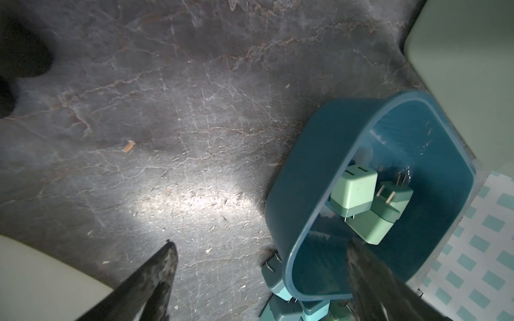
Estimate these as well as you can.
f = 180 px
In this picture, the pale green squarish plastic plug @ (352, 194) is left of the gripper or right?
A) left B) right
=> B) right
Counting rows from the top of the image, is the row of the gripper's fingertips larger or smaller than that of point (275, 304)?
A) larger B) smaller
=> B) smaller
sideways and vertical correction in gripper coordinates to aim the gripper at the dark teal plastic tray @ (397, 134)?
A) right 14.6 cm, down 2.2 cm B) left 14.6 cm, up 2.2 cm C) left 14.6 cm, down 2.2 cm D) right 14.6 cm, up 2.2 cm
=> D) right 14.6 cm, up 2.2 cm
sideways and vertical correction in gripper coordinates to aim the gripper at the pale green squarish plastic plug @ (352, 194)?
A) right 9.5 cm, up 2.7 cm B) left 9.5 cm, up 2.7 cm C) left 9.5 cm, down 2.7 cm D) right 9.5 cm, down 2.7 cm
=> D) right 9.5 cm, down 2.7 cm
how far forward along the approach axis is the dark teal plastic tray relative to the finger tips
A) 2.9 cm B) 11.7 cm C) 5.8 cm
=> B) 11.7 cm
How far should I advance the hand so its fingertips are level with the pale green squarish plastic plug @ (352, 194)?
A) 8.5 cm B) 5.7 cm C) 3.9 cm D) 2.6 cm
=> A) 8.5 cm
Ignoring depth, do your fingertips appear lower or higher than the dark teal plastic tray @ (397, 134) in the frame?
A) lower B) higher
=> A) lower
